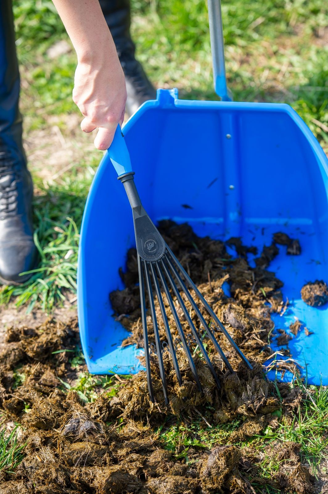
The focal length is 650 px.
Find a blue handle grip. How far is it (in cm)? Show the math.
Position in the image: (120, 153)
Opposite edges: (117, 125), (123, 174)
Apparent span = sqrt((123 - 117)^2 + (174 - 125)^2) = 49 px
Physical span: about 6.8 cm
Distance from the camera = focal length * physical span / apparent span = 650 * 6.8 / 49 = 90.2 cm
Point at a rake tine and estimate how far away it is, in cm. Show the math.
Position in the image: (145, 329)
Opposite edges: (138, 255), (153, 402)
Apparent span = sqrt((153 - 138)^2 + (402 - 255)^2) = 148 px
Physical span: about 19.6 cm
Distance from the camera = focal length * physical span / apparent span = 650 * 19.6 / 148 = 86.1 cm
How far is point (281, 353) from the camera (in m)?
0.94
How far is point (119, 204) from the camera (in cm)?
103.9
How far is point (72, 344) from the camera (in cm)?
102.5
